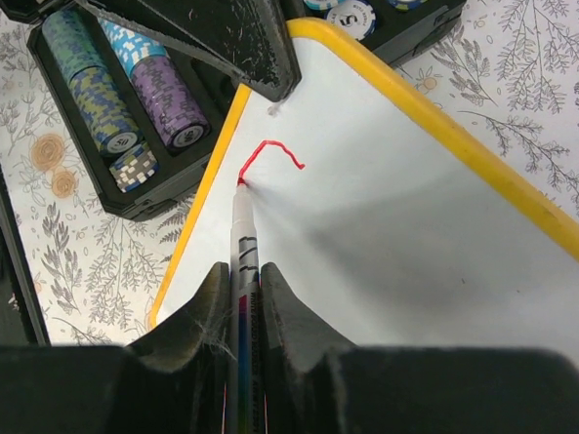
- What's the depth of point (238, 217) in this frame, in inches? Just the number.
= 6.4
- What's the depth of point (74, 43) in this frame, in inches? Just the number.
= 13.6
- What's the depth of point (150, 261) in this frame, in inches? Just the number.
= 14.6
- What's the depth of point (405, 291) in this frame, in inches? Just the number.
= 6.3
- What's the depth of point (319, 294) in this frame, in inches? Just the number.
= 7.4
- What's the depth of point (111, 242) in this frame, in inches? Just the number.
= 14.9
